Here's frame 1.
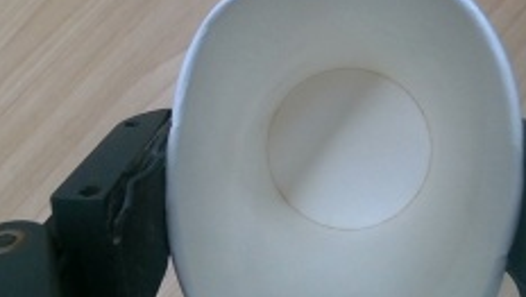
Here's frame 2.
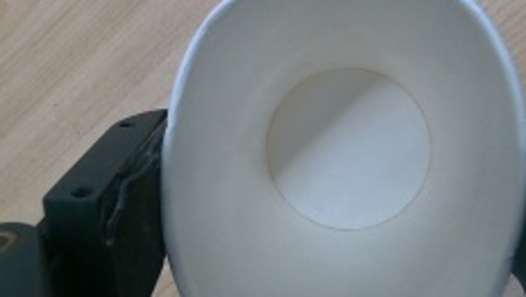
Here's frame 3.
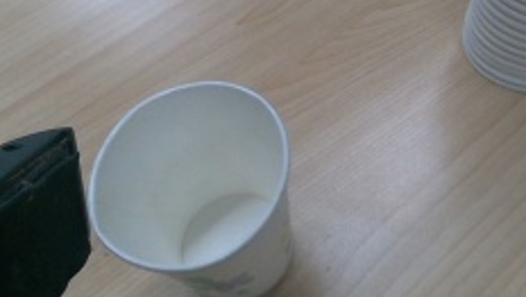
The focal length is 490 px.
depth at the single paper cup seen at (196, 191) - 24.4 centimeters
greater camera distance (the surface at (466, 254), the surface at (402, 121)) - the surface at (402, 121)
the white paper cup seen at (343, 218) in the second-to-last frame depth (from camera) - 15.5 centimeters
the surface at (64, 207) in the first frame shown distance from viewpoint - 7.2 centimeters
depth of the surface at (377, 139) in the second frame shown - 15.1 centimeters
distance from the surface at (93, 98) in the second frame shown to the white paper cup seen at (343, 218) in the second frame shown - 10.4 centimeters
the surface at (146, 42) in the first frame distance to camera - 24.6 centimeters
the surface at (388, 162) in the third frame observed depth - 24.9 centimeters
